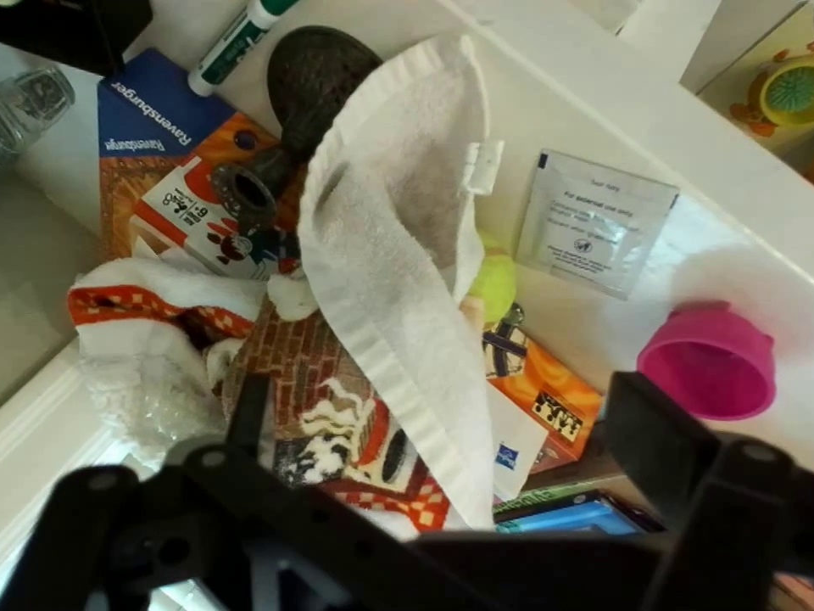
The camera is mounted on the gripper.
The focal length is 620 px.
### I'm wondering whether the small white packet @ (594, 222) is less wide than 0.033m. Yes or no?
No.

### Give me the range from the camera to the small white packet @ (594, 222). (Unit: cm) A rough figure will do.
~31cm.

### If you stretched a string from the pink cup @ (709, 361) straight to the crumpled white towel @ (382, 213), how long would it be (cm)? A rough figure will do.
~19cm.

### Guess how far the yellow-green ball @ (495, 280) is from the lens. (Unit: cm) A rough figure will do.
~33cm.

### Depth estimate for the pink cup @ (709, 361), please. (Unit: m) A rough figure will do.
~0.32m.

